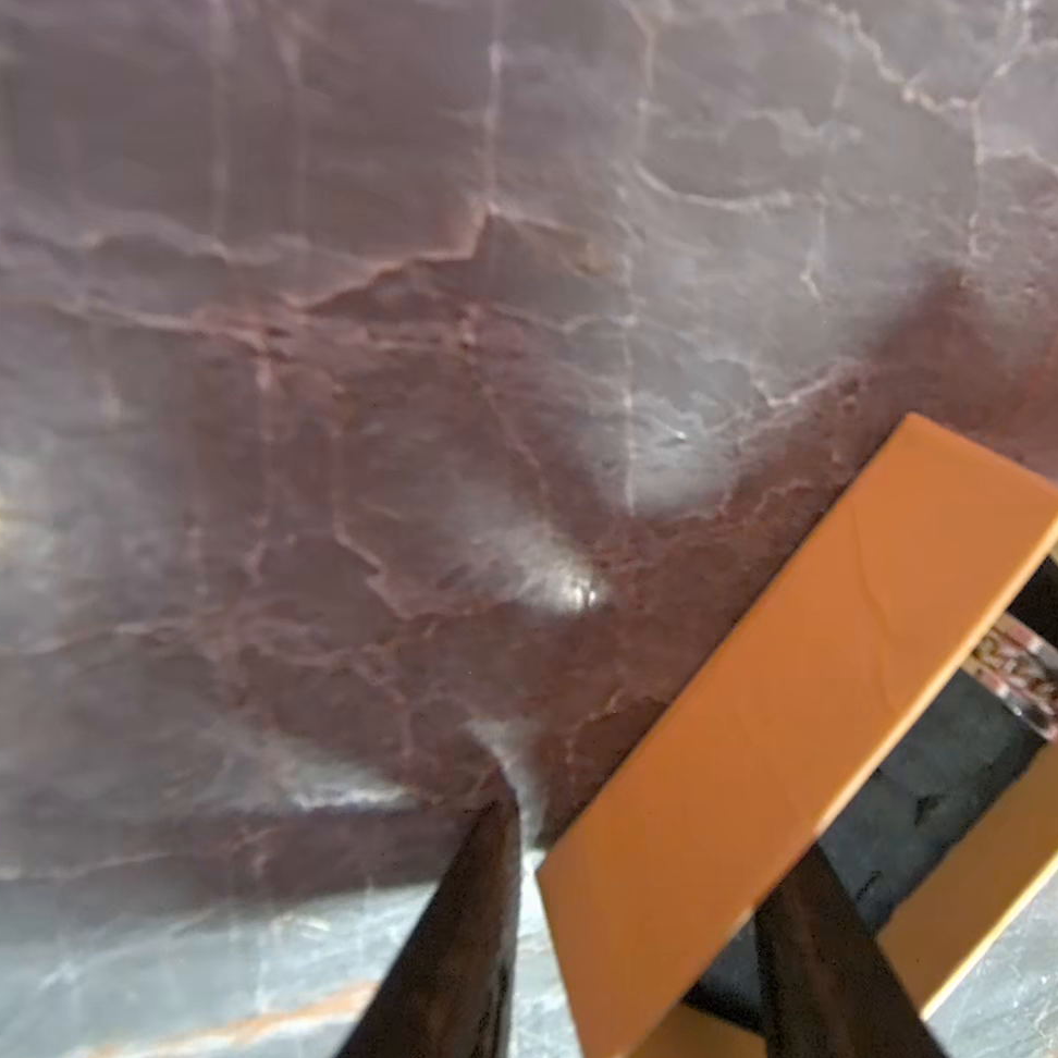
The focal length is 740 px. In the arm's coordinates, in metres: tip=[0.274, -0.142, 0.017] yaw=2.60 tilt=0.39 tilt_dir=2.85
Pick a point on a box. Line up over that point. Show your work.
Box: at (852, 640)
Going straight down, the gripper lands at: (637, 836)
Gap right in the picture ≈ 0.022 m
Gap up in the picture ≈ 0.030 m
Picture right, in the arm's axes = (cos(yaw), sin(yaw)) = (cos(2.60), sin(2.60)) = (-0.857, 0.516)
Picture up, in the arm's axes = (-sin(yaw), cos(yaw)) = (-0.516, -0.857)
Move = gap right · picture right + gap up · picture up = 0.022 · (-0.857, 0.516) + 0.030 · (-0.516, -0.857) = (-0.034, -0.014) m
New position = tip + move = (0.274, -0.142) + (-0.034, -0.014) = (0.240, -0.156) m
Distance to move = √((-0.034)² + (-0.014)²) = 0.037 m
Lined up before the move (within 0.02 m)? 0.037 ≥ 0.02, so no
